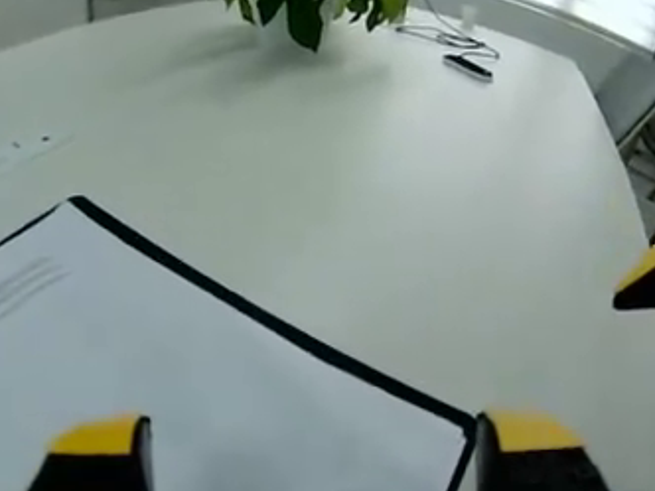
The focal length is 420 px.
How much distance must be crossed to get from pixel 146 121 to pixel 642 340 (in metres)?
0.502

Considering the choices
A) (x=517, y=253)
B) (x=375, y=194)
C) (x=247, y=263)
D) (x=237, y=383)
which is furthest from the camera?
(x=375, y=194)

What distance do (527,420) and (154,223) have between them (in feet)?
0.848

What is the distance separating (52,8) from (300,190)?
2.718 meters

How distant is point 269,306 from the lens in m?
0.234

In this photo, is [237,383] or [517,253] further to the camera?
[517,253]

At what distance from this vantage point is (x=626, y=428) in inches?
7.36

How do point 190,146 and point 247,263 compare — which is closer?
point 247,263

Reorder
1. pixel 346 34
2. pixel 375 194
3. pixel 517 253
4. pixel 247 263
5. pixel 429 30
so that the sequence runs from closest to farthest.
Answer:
pixel 247 263, pixel 517 253, pixel 375 194, pixel 346 34, pixel 429 30

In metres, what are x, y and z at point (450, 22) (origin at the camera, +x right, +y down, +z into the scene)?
(0.479, -0.845, 1.376)

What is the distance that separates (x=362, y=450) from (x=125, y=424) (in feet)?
0.340

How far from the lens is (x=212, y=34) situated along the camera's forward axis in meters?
0.725

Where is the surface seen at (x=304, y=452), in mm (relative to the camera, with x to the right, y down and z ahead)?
(-9, 87, 159)

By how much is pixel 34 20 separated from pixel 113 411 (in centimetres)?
277.9

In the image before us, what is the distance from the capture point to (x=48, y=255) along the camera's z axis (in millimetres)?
223

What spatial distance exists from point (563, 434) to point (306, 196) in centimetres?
26.7

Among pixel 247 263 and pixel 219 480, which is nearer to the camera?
pixel 219 480

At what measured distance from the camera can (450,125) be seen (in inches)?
19.32

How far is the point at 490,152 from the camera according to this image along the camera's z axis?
44.5 centimetres

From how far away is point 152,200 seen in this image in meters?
0.295

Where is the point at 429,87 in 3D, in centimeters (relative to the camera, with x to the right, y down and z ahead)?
(16.0, -24.5, 60.3)

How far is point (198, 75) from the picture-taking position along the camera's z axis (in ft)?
1.711

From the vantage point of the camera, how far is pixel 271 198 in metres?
0.316
